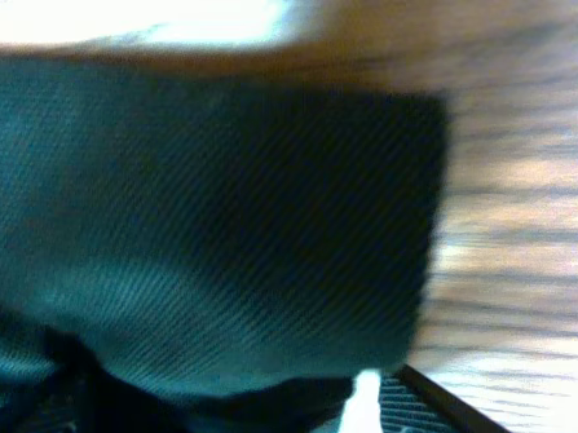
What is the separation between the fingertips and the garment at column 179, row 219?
About 4.6 centimetres straight-line.
